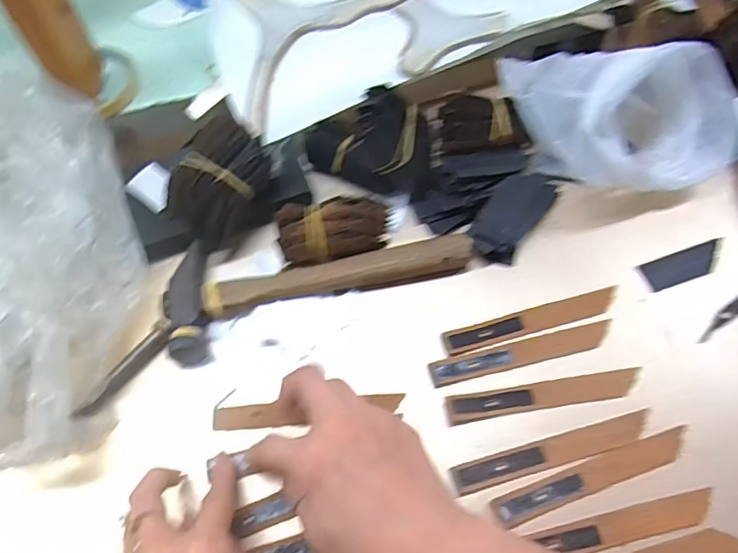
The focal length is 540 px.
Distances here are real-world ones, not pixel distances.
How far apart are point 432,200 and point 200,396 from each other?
222 mm

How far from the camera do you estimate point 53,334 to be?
316 mm

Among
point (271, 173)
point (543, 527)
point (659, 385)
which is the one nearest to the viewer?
point (543, 527)

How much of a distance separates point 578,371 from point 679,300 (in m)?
0.091

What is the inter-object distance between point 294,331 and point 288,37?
0.855 ft

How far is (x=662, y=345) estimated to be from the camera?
36.5 cm

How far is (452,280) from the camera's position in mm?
391

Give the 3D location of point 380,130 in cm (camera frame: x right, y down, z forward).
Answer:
(0.8, -10.7, 39.4)

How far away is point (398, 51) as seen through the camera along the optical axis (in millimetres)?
447

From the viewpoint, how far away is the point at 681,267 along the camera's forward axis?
396 mm

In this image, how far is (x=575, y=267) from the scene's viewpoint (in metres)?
0.397

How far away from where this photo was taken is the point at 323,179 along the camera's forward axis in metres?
0.428

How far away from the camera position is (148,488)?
0.926 feet

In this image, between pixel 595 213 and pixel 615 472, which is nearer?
pixel 615 472

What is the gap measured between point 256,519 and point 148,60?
376 millimetres

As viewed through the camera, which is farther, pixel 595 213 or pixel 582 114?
pixel 595 213

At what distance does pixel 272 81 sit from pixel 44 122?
0.575 feet

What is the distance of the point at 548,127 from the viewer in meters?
0.419

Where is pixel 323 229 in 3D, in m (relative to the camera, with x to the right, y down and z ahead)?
(-0.032, -0.033, 0.379)

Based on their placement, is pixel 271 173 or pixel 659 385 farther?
pixel 271 173

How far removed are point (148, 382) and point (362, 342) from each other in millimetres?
148

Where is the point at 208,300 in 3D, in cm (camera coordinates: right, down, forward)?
(-11.1, 1.6, 36.7)

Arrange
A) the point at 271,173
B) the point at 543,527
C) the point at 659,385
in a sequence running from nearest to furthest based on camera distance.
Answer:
the point at 543,527 → the point at 659,385 → the point at 271,173
